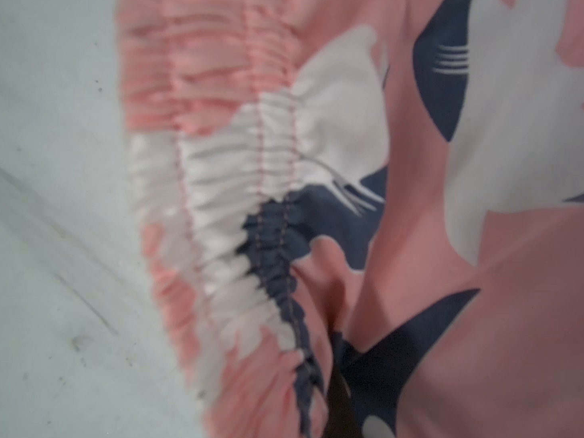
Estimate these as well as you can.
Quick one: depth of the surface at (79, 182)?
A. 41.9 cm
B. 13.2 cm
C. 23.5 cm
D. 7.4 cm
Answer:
B
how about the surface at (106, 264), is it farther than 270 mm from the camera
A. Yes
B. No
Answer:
B
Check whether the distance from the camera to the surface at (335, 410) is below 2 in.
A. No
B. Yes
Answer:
A
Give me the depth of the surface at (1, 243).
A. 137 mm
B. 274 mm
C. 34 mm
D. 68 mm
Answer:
A
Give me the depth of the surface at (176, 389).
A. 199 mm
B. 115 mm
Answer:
B
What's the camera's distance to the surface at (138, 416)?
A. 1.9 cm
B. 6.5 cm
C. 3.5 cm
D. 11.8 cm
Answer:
D
